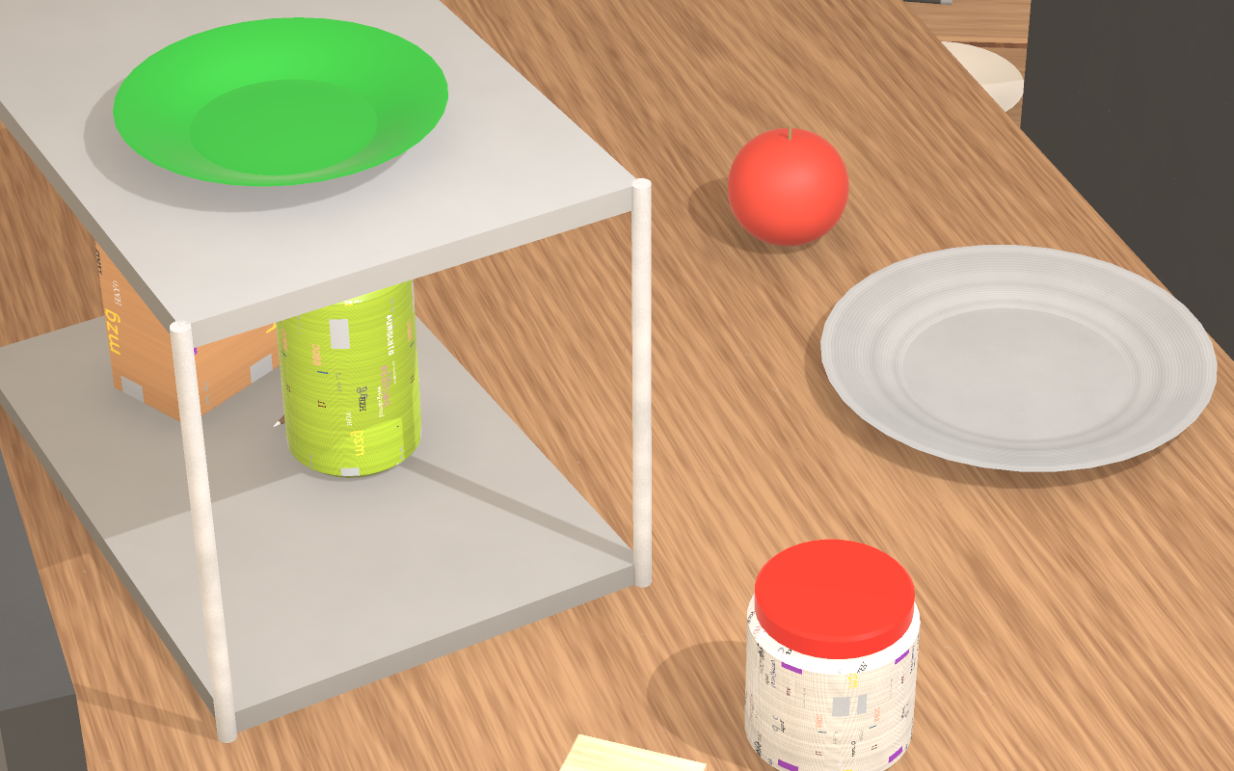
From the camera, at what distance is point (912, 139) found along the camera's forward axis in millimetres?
2038

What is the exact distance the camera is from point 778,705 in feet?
4.89

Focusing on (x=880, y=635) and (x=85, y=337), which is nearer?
(x=880, y=635)

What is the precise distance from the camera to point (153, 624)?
1.61 metres

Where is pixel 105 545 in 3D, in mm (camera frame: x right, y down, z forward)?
(-291, 91, 1660)

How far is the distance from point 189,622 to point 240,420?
186mm

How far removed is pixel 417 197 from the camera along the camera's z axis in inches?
58.45

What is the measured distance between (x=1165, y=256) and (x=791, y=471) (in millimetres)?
738

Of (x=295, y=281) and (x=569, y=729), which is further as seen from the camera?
(x=569, y=729)

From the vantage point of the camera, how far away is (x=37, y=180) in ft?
6.57

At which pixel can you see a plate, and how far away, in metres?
(281, 101), 1.555 metres

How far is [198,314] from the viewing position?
1400 millimetres

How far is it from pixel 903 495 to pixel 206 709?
1.407ft

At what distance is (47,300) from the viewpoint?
74.12 inches

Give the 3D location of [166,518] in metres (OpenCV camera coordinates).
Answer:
(-0.259, 0.077, 1.674)

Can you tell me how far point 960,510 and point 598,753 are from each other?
34.1cm

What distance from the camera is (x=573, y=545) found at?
165.2 centimetres

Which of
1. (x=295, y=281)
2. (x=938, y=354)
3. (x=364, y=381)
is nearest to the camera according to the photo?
(x=295, y=281)
